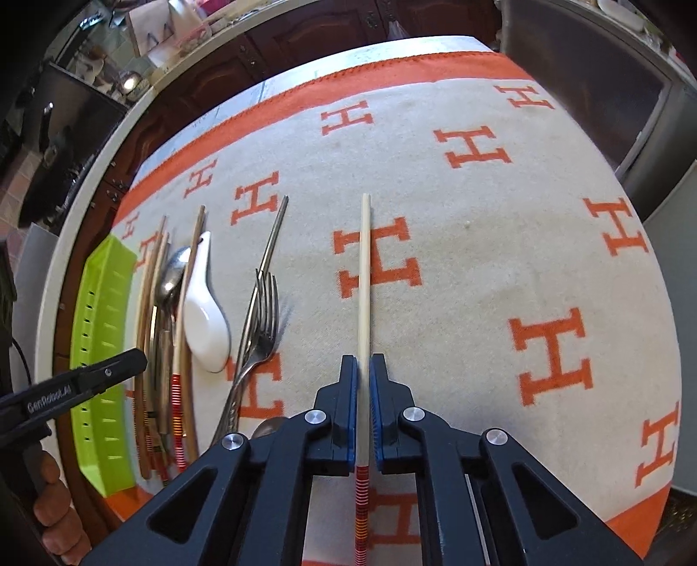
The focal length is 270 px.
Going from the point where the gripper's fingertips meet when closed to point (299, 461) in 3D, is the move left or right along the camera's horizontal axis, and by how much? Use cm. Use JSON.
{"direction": "left", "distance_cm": 1.6}

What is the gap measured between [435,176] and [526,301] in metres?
0.099

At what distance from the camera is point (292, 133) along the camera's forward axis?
0.217 meters

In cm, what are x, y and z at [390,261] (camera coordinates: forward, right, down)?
(15.2, 1.7, -2.1)

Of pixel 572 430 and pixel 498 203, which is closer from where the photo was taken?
pixel 572 430

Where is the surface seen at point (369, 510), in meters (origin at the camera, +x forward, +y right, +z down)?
(0.113, 0.005, 0.116)

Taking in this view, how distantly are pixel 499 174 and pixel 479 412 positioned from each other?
0.485 ft

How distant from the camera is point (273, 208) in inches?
7.51

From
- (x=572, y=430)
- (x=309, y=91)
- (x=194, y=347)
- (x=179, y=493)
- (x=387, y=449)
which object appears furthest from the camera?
(x=309, y=91)

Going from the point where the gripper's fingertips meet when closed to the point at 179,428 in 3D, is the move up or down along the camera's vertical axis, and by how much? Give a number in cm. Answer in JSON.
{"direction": "down", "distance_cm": 6.0}

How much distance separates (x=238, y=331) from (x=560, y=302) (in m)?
0.200

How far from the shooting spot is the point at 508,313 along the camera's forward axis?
0.411 ft

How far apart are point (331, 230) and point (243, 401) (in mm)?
126

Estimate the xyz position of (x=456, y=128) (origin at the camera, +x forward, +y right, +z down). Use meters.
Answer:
(0.169, 0.075, -0.133)

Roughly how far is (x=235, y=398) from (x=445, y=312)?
13.8 centimetres

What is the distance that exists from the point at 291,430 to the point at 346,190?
0.157 m

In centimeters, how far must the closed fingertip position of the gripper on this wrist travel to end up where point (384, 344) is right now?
2.0

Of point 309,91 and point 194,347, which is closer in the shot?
point 194,347

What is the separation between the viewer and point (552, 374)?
109 mm

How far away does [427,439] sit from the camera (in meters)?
0.064

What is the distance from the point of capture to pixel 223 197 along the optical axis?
21.7cm

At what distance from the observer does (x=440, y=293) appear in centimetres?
13.9

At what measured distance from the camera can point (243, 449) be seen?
5.9 cm

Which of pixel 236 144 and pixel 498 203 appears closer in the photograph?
pixel 498 203

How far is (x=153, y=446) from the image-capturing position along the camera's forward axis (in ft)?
0.511

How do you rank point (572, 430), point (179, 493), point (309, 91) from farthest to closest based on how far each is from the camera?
point (309, 91) → point (572, 430) → point (179, 493)

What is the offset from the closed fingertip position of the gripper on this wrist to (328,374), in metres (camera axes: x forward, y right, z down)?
(0.013, -0.019, 0.005)
